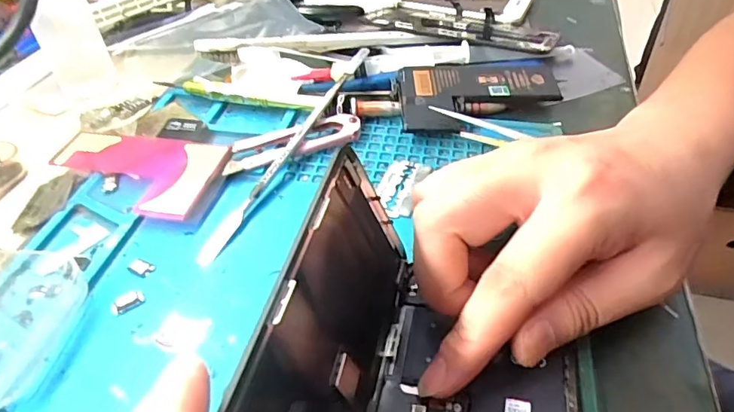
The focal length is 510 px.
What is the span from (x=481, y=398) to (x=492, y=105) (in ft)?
0.604

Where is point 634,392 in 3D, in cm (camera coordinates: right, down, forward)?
(9.8, 6.8, 18.4)

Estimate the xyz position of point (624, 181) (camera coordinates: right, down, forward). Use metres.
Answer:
(0.089, -0.009, 0.172)

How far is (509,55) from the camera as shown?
0.345m

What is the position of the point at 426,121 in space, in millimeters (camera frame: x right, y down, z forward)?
(34, -47, 285)

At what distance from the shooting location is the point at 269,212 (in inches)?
10.20

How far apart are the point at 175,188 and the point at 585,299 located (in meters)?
0.196

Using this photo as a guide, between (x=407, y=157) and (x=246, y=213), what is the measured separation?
9.1cm

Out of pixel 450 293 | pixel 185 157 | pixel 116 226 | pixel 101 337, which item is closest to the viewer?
pixel 450 293

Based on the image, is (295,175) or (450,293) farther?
(295,175)

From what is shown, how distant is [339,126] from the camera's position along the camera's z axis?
11.64 inches

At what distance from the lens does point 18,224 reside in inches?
10.48

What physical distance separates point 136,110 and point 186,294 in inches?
6.52

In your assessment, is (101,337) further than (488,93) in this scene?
No

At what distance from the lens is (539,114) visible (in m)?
0.306

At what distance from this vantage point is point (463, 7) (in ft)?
1.311

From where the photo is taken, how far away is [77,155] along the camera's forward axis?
0.286 m

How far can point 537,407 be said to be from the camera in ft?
0.570

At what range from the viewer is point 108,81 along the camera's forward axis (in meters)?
0.360

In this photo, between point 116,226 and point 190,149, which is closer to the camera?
point 116,226

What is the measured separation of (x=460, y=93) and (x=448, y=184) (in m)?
0.129

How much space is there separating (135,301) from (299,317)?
73mm

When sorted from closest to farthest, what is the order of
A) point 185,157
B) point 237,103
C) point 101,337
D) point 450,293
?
point 450,293 < point 101,337 < point 185,157 < point 237,103
